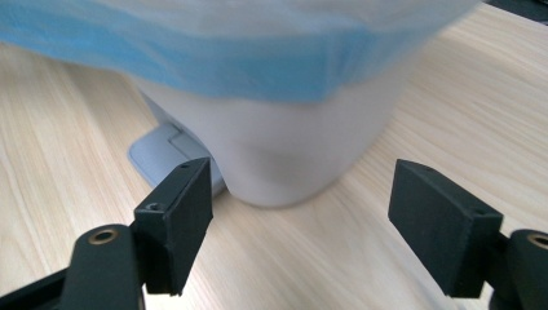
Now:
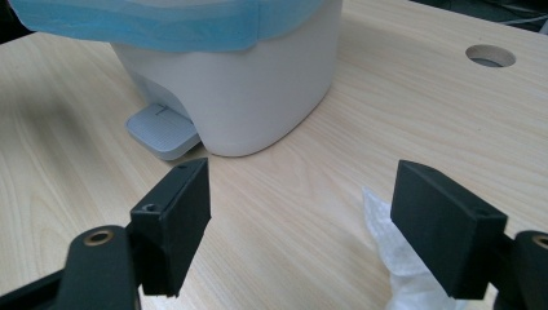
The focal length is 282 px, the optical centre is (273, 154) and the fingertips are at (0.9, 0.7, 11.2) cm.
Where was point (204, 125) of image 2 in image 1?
[233, 173]
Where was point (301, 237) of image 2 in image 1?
out of view
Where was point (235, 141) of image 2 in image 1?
[271, 193]
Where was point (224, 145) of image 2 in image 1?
[254, 194]
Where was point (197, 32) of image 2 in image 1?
[251, 74]
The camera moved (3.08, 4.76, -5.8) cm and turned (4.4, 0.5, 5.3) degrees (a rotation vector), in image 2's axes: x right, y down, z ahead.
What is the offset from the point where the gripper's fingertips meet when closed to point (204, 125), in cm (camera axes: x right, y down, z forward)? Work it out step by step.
In image 1: (233, 173)
Lens distortion: small
Corrected for the turn = (233, 173) rotated by (-4.4, -0.5, -5.3) degrees = (233, 199)
Disparity in y = 199 - 125 = 74 px
Pixels from centre = 199 - 154 = 45 px
Depth = (focal length * move down - pixels from centre * move ahead) / disparity = (282 * 4.76 - 45 * (-5.8)) / 74 = (1342.32 - (-261)) / 74 = 1603.32 / 74 = 21.7 cm
Right of the camera = (x - centre x) * depth / focal length = (204 - 273) * 21.7 / 282 = -5.3 cm
Down from the camera = (y - centre y) * depth / focal length = (125 - 154) * 21.7 / 282 = -2.2 cm
From the fingertips = (right, down, depth) - fingertips = (-5.3, -2.2, 21.7) - (0.9, 0.7, 11.2) = (-6.2, -2.9, 10.5) cm
Would closing now pinch that exact spot? no
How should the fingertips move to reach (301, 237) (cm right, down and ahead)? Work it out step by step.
In image 1: out of view, so can't triangulate
Depth: about 19.7 cm
Right of the camera = (x - centre x) * depth / focal length = (301 - 273) * 19.7 / 282 = 2.0 cm
Down from the camera = (y - centre y) * depth / focal length = (237 - 154) * 19.7 / 282 = 5.8 cm
From the fingertips = (right, down, depth) - fingertips = (2.0, 5.8, 19.7) - (0.9, 0.7, 11.2) = (1.1, 5.1, 8.5) cm
Would closing now pinch that exact spot? no
